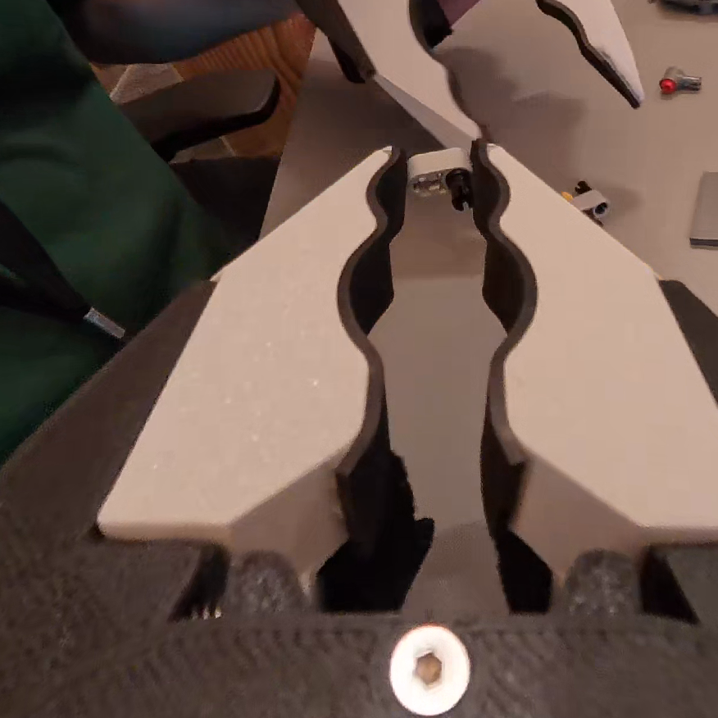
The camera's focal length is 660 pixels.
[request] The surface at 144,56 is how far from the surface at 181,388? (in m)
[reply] roughly 0.411 metres
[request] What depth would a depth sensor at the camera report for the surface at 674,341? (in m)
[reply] Its depth is about 0.081 metres.
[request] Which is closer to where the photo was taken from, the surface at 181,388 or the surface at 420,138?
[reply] Going with the surface at 181,388.
